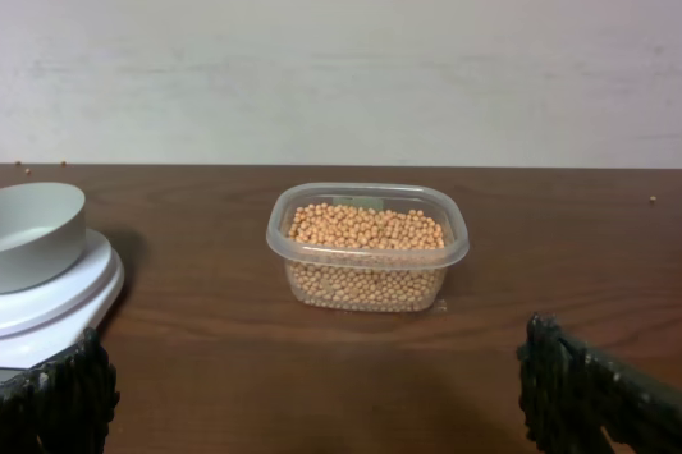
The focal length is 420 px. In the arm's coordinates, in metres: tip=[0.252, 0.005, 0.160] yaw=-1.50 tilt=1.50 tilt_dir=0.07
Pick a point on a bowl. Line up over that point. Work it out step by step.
Bowl: pixel (0, 234)
Going straight down, the gripper lands: below the image
Offset right in the image: about -0.287 m
Offset up in the image: about 0.262 m
Image right, in the arm's axes = (cos(yaw), sin(yaw)) = (cos(-1.50), sin(-1.50)) = (0.071, -0.997)
Image up, in the arm's axes = (-sin(yaw), cos(yaw)) = (0.997, 0.071)
Move = offset right * image right + offset up * image up = -0.287 * (0.071, -0.997) + 0.262 * (0.997, 0.071) = (0.241, 0.305) m
New position = tip + move = (0.252, 0.005) + (0.241, 0.305) = (0.493, 0.310) m
Length of the move = sqrt(0.241^2 + 0.305^2) = 0.389 m
Lined up before moving (within 0.02 m)? 0.389 >= 0.02, so no
